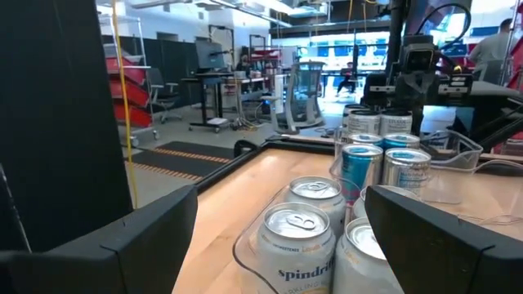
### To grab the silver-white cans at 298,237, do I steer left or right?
Right!

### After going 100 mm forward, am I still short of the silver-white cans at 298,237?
No

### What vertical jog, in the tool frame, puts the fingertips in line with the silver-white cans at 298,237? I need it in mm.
The silver-white cans at 298,237 are 73 mm down.

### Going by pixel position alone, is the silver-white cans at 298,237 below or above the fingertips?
In the image, the silver-white cans at 298,237 is below the fingertips.

